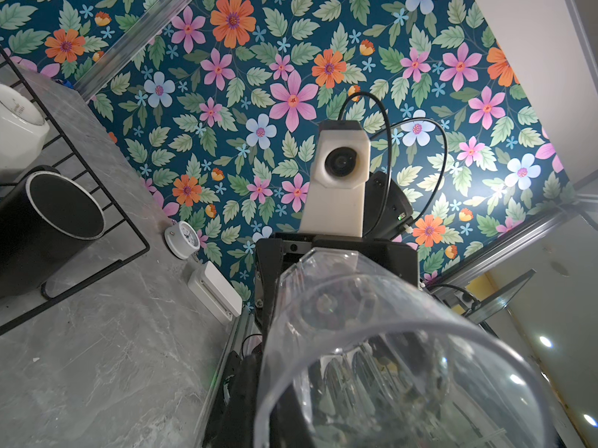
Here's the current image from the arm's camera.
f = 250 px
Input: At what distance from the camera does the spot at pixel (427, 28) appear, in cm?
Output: About 69.1 cm.
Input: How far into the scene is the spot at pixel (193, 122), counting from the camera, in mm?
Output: It's 680 mm away.
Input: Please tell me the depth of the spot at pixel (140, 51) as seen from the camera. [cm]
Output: About 63.6 cm from the camera.
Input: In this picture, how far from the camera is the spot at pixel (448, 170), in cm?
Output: Roughly 75.6 cm.
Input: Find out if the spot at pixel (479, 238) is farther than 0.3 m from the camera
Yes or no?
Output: Yes.
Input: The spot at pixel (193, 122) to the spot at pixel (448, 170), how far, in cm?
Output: Just about 72.2 cm.
